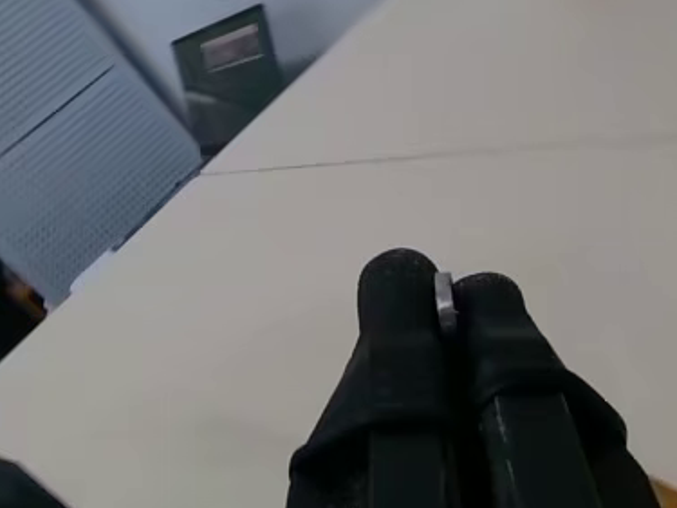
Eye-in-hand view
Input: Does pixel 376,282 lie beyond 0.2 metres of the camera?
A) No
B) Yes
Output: A)
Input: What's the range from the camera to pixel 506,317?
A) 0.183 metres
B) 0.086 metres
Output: B)
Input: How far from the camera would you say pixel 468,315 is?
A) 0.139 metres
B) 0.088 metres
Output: B)
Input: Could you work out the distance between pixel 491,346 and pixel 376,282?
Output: 0.020 metres
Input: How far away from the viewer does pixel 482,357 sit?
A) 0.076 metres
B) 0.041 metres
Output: A)
